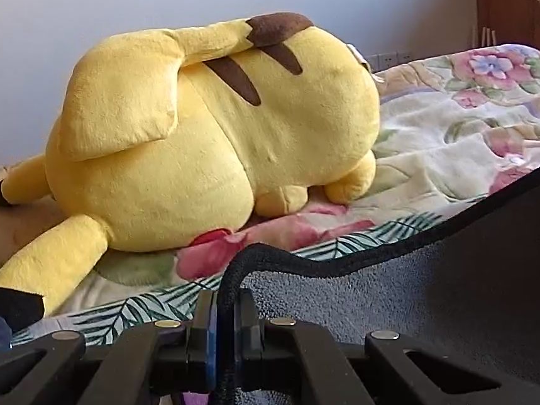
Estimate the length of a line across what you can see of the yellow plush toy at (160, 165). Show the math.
Physical size ≈ 21.9 cm
Endpoints: (110, 37), (190, 242)
Apparent size = √((190 − 110)² + (242 − 37)²) = 220 px
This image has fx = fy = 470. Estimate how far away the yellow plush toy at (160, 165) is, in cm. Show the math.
Depth = focal length × physical size / apparent size = 470 × 21.9 / 220 = 46.8 cm
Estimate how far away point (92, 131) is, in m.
0.391
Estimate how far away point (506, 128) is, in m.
0.592
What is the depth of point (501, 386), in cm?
6.8
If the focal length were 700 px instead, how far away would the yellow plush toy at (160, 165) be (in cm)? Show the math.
Depth = focal length × physical size / apparent size = 700 × 21.9 / 220 = 69.7 cm
